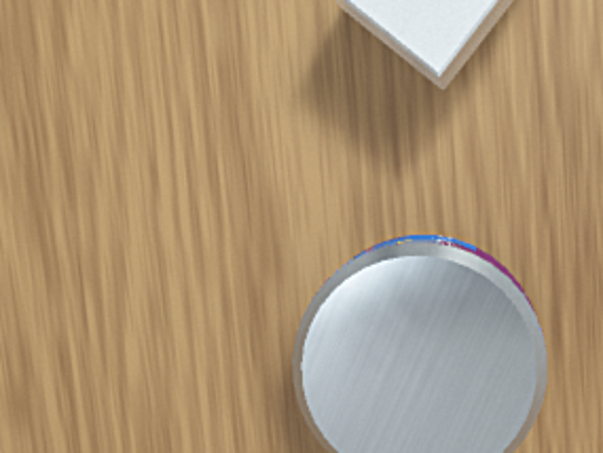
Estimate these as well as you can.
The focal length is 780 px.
Let me know the depth of the can at column 419, row 363. Answer in cm.
Around 25.0 cm

For this image, determine the depth of point column 191, row 28. Answer in cm.
Around 29.3 cm

How much distance lies between point column 191, row 28 and point column 185, row 197, point to point in cm?
Around 6.0 cm

i need the depth for point column 132, row 11
Answer in cm.
Around 29.7 cm

How far into the scene is point column 157, row 104, counting from the camera in cm?
Around 29.8 cm

